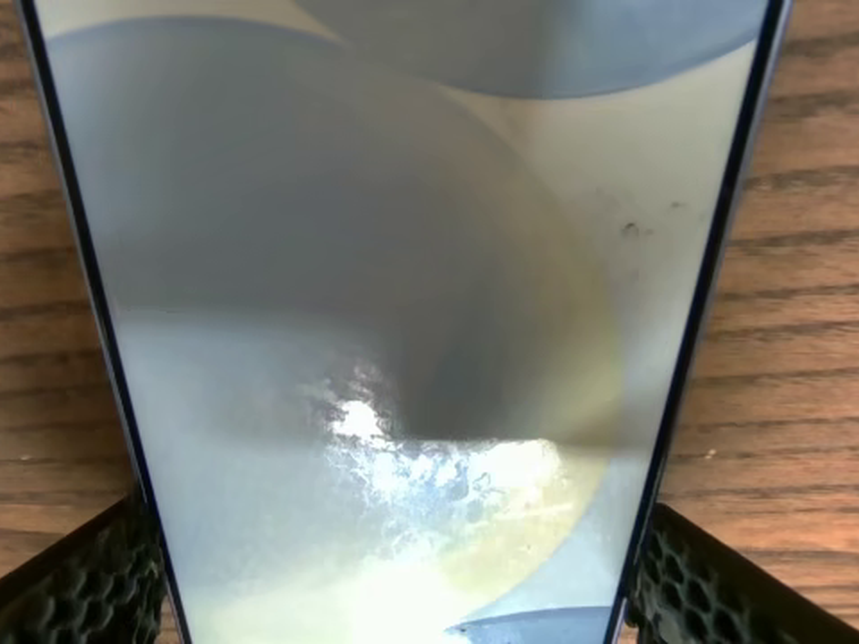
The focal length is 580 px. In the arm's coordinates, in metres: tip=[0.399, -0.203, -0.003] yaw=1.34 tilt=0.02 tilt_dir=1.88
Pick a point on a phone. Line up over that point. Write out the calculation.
Phone: at (403, 188)
Where the gripper would land: (405, 528)
Gap right in the picture ~ 0.000 m
Gap up in the picture ~ 0.057 m
Picture right, in the arm's axes = (cos(yaw), sin(yaw)) = (cos(1.34), sin(1.34)) = (0.229, 0.973)
Picture up, in the arm's axes = (-sin(yaw), cos(yaw)) = (-0.973, 0.229)
Move = gap right * picture right + gap up * picture up = 0.000 * (0.229, 0.973) + 0.057 * (-0.973, 0.229) = (-0.055, 0.013) m
Target = tip + move = (0.399, -0.203) + (-0.055, 0.013) = (0.344, -0.190) m
Length of the move = sqrt((-0.055)**2 + 0.013**2) = 0.057 m
Already lined up (within 0.02 m)? 0.057 >= 0.02, so no
